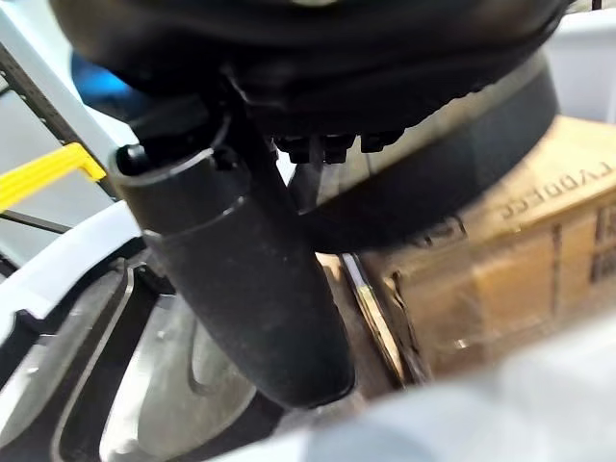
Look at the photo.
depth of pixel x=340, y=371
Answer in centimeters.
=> Depth: 7.4 centimeters.
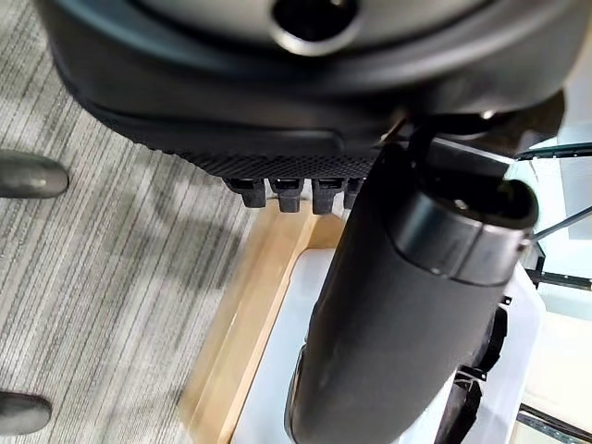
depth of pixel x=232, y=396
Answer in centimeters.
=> Depth: 47.9 centimeters.
